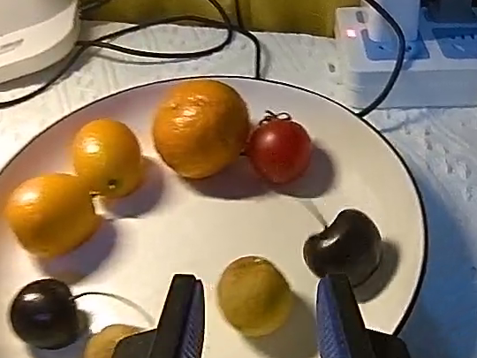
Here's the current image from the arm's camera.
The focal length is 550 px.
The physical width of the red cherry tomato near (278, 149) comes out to 1.1 inches.
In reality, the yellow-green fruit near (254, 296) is 1.1 inches wide.
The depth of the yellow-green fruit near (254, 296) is 6.8 inches.
